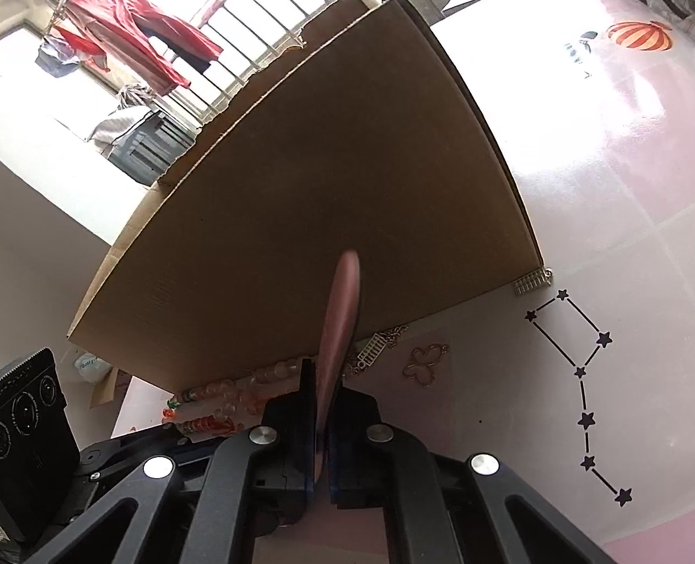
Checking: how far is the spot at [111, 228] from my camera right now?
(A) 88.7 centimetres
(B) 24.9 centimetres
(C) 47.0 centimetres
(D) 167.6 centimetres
(A)
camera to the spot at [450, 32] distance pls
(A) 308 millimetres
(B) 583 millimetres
(A)
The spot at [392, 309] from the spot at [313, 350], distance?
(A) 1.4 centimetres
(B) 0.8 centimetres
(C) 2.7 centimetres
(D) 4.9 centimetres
(D)
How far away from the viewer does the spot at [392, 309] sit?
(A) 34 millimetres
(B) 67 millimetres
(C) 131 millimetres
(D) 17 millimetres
(C)
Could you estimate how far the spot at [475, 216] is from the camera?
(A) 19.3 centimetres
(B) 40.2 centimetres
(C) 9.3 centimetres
(C)
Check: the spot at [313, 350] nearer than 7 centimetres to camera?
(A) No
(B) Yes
(A)
